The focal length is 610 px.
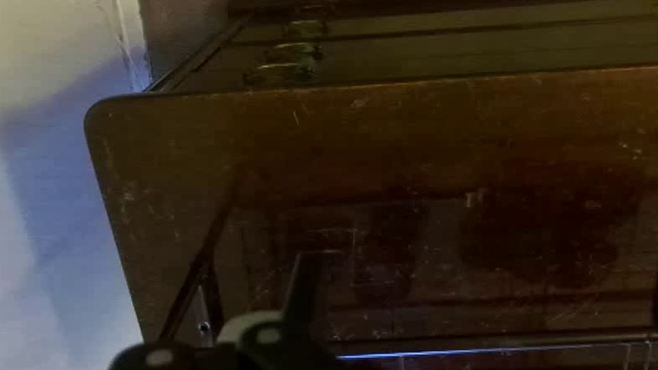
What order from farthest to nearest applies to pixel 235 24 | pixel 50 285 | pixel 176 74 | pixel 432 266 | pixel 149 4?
pixel 149 4, pixel 235 24, pixel 50 285, pixel 176 74, pixel 432 266

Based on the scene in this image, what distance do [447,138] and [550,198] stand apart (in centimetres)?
12.4

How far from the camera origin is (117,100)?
0.58 metres

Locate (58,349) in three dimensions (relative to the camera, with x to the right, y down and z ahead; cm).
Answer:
(-41.9, 25.7, 98.8)

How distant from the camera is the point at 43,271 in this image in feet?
3.15

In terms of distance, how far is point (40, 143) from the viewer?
0.98 metres

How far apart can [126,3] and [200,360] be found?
131.5 centimetres

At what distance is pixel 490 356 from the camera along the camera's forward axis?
68.0 centimetres

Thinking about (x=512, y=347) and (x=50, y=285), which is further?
(x=50, y=285)

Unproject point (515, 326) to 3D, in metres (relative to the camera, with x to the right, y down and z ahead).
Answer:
(0.207, 0.157, 0.661)

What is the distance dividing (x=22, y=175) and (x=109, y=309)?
0.35 meters

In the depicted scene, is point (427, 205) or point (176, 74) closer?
point (427, 205)

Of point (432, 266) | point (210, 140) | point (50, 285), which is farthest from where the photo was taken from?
point (50, 285)

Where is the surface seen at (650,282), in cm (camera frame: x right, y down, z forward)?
(34.3, 10.4, 62.7)

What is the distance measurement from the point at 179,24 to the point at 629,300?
1.07 metres

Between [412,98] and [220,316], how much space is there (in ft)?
1.04

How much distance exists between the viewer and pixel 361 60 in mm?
698

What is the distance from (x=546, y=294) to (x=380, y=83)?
0.29 m

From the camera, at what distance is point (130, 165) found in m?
0.60

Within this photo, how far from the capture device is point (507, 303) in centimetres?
64.8

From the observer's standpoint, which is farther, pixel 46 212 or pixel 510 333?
pixel 46 212

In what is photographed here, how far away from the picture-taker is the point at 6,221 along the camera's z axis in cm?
88.1

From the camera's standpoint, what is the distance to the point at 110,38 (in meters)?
1.24
